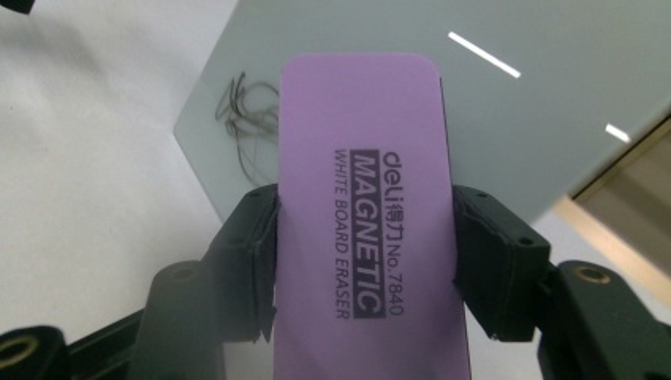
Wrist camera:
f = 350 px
Say the depth of the scribble. [inches] Just the number.
8.3
is there an eraser here
yep
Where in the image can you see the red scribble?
not in this picture
